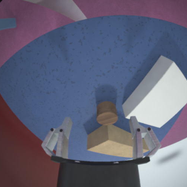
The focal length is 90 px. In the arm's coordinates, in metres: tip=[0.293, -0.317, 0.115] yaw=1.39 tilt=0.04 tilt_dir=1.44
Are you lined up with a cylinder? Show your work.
Cylinder: pixel (107, 113)
Spot straight below the gripper: (99, 94)
Error right in the image ≈ 0.012 m
Error up in the image ≈ -0.021 m
Image right, in the arm's axes = (cos(yaw), sin(yaw)) = (cos(1.39), sin(1.39)) = (0.180, 0.984)
Image up, in the arm's axes = (-sin(yaw), cos(yaw)) = (-0.984, 0.180)
Move = error right · image right + error up · image up = 0.012 · (0.180, 0.984) + (-0.021) · (-0.984, 0.180) = (0.023, 0.008) m
New position = tip + move = (0.293, -0.317) + (0.023, 0.008) = (0.316, -0.309) m
Distance to move = √(0.023² + 0.008²) = 0.024 m
Lined up (within 0.02 m)? 0.024 ≥ 0.02, so no
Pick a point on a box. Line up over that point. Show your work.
Box: pixel (159, 94)
Spot straight below the gripper: (99, 94)
Error right in the image ≈ 0.103 m
Error up in the image ≈ 0.022 m
Image right, in the arm's axes = (cos(yaw), sin(yaw)) = (cos(1.39), sin(1.39)) = (0.180, 0.984)
Image up, in the arm's axes = (-sin(yaw), cos(yaw)) = (-0.984, 0.180)
Move = error right · image right + error up · image up = 0.103 · (0.180, 0.984) + 0.022 · (-0.984, 0.180) = (-0.003, 0.105) m
New position = tip + move = (0.293, -0.317) + (-0.003, 0.105) = (0.290, -0.212) m
Distance to move = √((-0.003)² + 0.105²) = 0.105 m
Lined up before moving (within 0.02 m)? 0.105 ≥ 0.02, so no
